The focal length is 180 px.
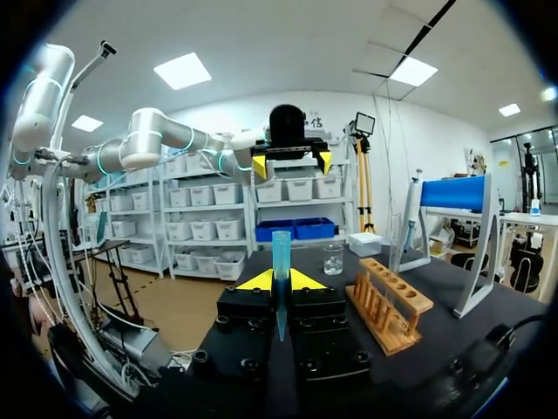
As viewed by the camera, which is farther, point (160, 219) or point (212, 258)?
point (160, 219)

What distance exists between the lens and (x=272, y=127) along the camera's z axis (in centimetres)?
33.0

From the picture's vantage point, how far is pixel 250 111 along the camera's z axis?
8.173ft

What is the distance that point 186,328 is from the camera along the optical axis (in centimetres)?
109.5

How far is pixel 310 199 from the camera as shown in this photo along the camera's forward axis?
1.915 m

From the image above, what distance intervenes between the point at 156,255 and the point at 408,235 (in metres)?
2.685

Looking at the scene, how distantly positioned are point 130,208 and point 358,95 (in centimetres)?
414.3

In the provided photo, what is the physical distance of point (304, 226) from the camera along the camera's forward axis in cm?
190.3

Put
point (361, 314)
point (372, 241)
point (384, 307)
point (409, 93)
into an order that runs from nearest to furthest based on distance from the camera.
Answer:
point (384, 307) → point (361, 314) → point (372, 241) → point (409, 93)

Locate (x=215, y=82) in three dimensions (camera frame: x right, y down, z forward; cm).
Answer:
(-92.8, -167.8, 202.7)

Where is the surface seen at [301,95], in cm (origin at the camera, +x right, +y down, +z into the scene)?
(28.4, -165.6, 247.2)

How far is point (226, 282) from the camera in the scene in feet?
6.582

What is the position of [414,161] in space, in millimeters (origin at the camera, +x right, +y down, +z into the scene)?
(2228, -719, 2468)

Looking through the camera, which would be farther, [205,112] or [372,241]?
[205,112]

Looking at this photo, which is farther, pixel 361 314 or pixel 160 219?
pixel 160 219

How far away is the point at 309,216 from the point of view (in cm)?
251.7

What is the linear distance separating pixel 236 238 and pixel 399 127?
3.048 metres

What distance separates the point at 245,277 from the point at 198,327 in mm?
1119

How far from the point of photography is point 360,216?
1.829 m

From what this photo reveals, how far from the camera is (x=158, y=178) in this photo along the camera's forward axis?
7.009 ft

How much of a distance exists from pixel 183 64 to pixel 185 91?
693 millimetres

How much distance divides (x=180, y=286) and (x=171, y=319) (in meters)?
0.681

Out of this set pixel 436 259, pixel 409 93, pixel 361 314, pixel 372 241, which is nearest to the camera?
pixel 361 314
